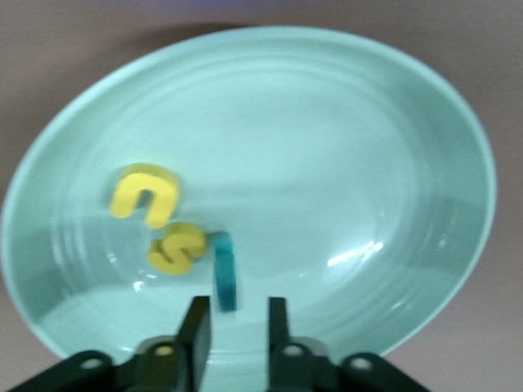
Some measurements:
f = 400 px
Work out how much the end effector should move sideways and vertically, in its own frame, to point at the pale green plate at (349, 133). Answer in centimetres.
4.4 centimetres right / 7.7 centimetres up.
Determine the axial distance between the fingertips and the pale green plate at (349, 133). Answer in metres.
About 0.007 metres.
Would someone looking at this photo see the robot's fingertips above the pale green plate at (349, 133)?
No.
